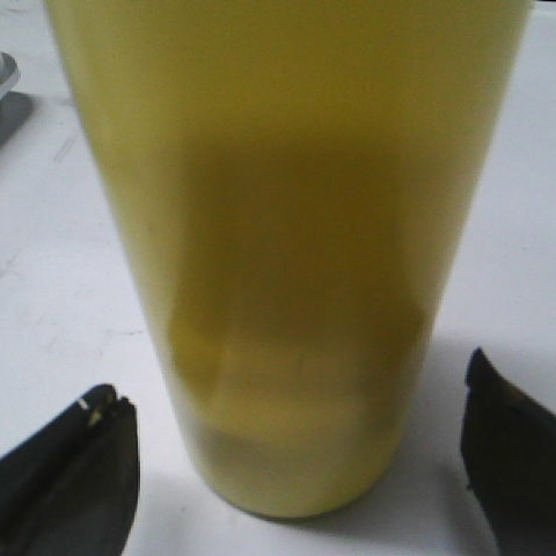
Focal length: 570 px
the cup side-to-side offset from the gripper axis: 2 mm left
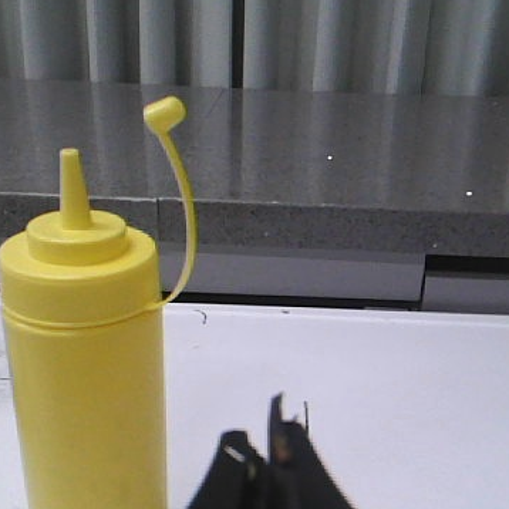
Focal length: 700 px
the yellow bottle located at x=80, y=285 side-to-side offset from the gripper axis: 65 mm left
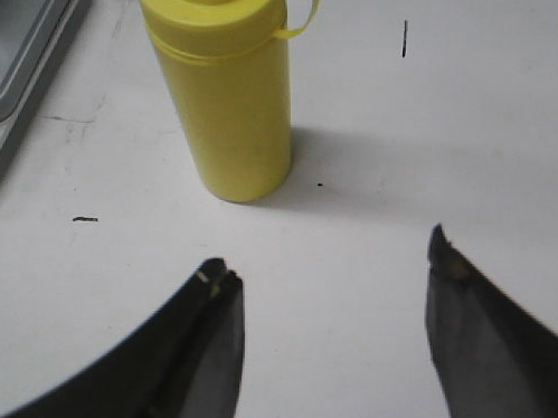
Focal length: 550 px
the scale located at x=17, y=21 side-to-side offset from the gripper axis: 211 mm left
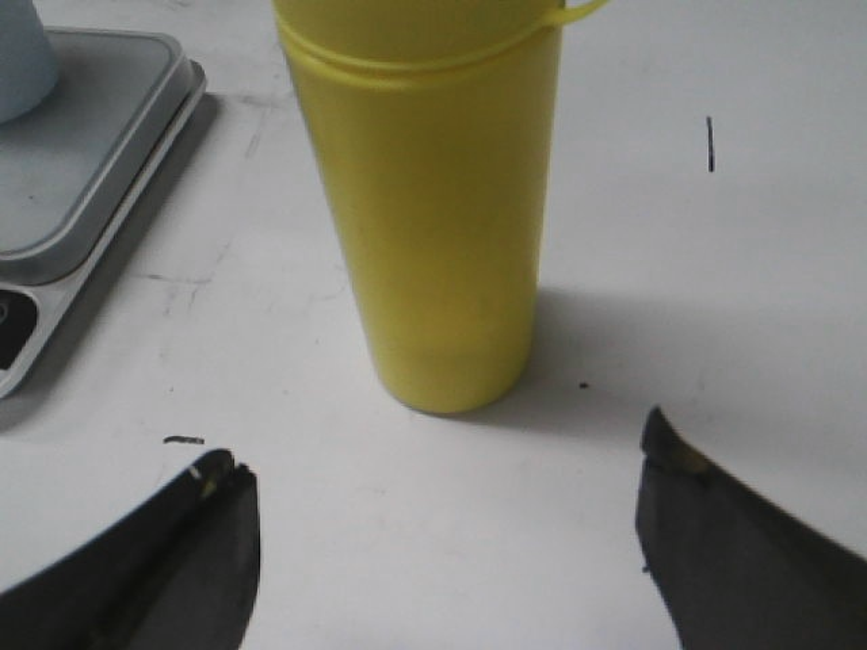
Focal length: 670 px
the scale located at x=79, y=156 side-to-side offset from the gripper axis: 154 mm left
